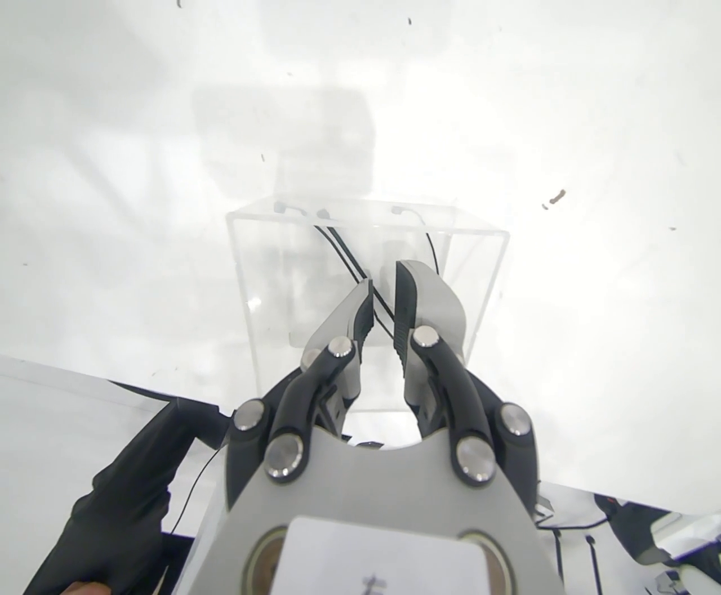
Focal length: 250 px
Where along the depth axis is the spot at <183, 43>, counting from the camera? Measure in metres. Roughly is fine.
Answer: 0.09 m
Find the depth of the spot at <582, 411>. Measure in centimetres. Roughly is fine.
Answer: 21 cm
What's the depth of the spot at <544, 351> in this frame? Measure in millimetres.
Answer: 175 mm
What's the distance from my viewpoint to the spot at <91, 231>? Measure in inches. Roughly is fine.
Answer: 4 in
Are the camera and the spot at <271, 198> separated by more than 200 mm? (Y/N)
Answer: N
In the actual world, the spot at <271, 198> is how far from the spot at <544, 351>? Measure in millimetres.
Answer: 196 mm
